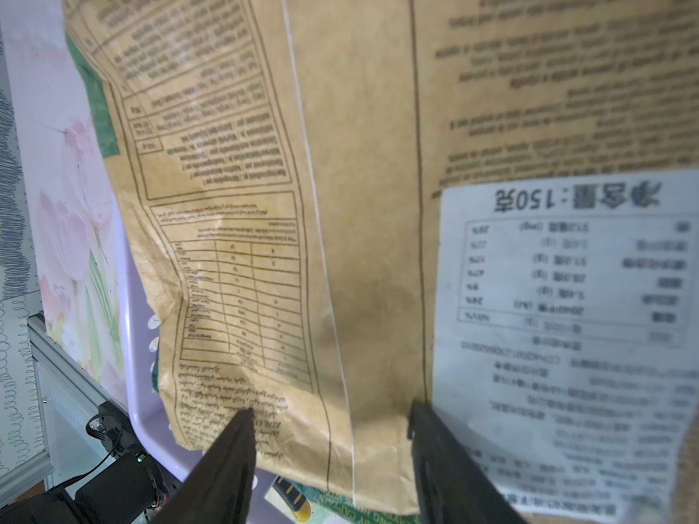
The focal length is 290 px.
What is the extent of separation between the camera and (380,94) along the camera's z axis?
70 millimetres

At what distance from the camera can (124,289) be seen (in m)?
0.15

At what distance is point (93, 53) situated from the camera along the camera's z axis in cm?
9.0

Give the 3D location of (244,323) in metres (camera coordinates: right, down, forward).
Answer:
(-0.039, 0.021, 0.106)

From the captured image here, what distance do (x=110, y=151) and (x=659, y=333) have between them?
0.17 m

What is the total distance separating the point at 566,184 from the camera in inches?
2.60

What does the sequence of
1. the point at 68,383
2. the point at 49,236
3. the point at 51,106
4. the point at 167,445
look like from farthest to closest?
1. the point at 68,383
2. the point at 49,236
3. the point at 51,106
4. the point at 167,445

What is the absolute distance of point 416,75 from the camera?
6.7cm

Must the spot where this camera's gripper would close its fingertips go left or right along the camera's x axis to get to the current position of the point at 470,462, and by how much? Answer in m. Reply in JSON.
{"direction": "right", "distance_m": 0.035}

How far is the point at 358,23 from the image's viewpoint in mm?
67

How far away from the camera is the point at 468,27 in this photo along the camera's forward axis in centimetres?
6.2

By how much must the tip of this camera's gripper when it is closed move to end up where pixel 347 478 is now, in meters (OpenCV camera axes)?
(0.005, 0.021, 0.007)

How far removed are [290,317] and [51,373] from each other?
0.58 metres

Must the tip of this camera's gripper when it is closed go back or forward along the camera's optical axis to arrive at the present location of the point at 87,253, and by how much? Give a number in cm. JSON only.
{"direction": "forward", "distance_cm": 21.5}

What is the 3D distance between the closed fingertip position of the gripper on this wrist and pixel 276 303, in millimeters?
41

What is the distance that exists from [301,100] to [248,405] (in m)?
0.10

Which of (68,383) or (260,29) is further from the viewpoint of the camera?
(68,383)

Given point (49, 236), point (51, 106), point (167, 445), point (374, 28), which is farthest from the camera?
point (49, 236)

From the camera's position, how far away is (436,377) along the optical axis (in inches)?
3.42

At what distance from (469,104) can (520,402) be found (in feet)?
0.23

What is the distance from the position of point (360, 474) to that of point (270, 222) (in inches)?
3.34

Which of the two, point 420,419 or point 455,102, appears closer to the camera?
point 455,102

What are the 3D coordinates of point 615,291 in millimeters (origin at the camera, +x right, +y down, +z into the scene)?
(58, 6, 68)

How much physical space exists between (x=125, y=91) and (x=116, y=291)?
28.9 centimetres

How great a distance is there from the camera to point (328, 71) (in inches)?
2.81

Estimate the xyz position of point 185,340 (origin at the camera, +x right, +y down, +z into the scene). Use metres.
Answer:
(-0.068, 0.030, 0.117)
